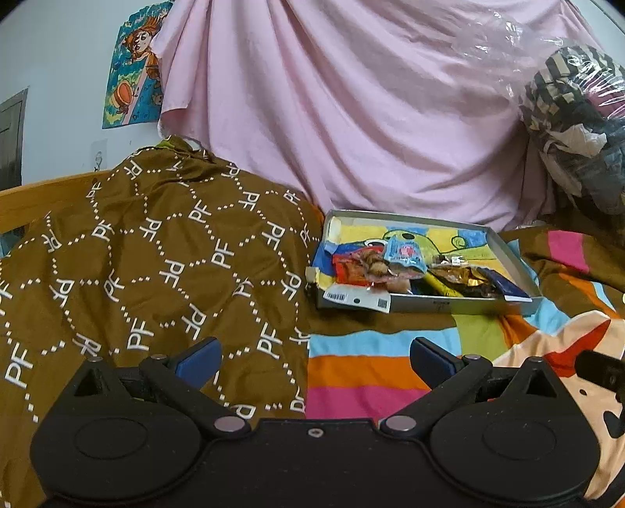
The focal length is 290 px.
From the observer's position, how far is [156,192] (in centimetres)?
35.0

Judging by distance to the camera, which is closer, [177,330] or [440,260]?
[177,330]

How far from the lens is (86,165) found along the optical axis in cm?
61.3

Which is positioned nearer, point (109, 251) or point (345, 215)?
point (109, 251)

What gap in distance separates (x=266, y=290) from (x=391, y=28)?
65.2 cm

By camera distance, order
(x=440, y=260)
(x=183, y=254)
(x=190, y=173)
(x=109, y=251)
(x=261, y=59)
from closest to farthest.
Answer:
1. (x=109, y=251)
2. (x=183, y=254)
3. (x=190, y=173)
4. (x=440, y=260)
5. (x=261, y=59)

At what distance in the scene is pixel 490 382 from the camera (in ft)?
0.263

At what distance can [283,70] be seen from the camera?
0.489 meters

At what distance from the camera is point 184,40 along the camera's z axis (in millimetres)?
447

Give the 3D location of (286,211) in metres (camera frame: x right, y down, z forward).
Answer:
(-0.042, -0.084, 0.417)

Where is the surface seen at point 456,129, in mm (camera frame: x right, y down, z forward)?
(322, -322, 560)

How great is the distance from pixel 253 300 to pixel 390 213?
36.6 centimetres

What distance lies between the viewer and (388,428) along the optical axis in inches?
2.27

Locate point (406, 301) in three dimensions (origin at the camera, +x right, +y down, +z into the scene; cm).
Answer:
(11.7, 4.1, 36.6)

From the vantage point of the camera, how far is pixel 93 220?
270 mm

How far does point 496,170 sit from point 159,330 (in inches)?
29.24

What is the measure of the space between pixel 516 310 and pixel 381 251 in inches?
9.19

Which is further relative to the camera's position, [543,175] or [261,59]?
[543,175]

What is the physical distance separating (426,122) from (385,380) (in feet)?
1.783

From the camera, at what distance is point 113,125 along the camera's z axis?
57.8 cm

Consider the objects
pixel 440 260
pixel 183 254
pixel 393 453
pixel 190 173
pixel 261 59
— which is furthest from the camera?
pixel 261 59

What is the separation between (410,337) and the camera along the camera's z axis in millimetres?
347

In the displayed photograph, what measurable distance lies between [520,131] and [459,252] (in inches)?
15.75
